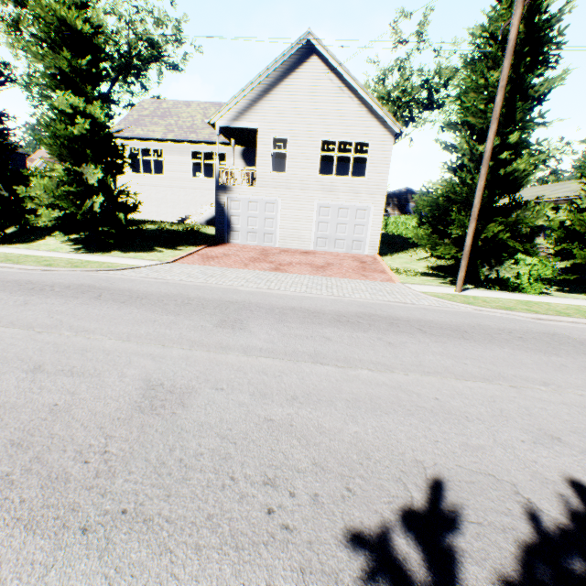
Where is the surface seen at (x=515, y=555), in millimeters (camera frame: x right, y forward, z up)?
(1656, 2176, -1948)

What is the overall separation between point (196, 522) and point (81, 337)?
4289 mm

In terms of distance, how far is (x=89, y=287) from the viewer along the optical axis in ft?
26.9

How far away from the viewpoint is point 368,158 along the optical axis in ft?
54.6

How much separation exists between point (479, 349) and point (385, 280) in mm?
6898

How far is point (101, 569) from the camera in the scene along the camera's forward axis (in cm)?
191

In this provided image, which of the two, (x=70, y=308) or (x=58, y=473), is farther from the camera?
(x=70, y=308)

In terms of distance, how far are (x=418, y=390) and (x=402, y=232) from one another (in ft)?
91.1

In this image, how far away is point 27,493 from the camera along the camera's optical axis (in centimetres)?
236

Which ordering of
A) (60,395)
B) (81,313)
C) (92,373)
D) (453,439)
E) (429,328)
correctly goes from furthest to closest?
(429,328), (81,313), (92,373), (60,395), (453,439)

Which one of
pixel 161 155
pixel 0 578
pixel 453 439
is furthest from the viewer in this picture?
pixel 161 155

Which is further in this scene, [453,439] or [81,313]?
[81,313]

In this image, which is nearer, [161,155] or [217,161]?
[217,161]

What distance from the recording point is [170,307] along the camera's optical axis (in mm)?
7090

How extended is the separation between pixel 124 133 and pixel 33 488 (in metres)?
27.0

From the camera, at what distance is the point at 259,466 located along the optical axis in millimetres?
2779

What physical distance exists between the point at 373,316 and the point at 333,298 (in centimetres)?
168

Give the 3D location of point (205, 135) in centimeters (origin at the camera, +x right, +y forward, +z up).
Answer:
(-669, 2241, 1208)

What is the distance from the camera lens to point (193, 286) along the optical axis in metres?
9.23

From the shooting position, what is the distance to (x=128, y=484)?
98.5 inches

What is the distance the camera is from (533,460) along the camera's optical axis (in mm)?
3109

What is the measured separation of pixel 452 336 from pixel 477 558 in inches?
198

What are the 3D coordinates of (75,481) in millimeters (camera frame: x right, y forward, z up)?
(-1854, 2498, -1604)
